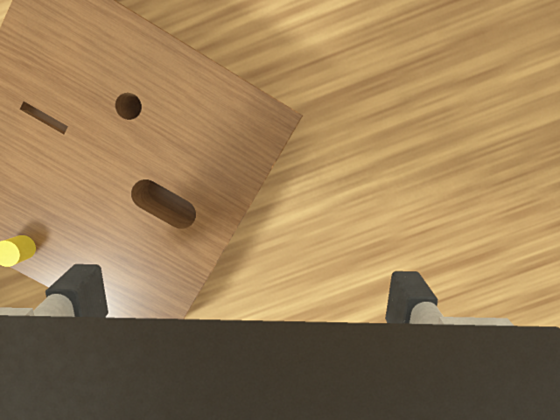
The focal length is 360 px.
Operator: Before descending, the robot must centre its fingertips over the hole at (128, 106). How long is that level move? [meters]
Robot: 0.087
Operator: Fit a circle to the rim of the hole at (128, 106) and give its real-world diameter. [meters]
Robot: 0.011
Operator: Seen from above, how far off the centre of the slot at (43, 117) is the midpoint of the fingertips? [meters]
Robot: 0.109
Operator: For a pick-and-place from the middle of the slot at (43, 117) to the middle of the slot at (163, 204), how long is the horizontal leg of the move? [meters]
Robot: 0.061
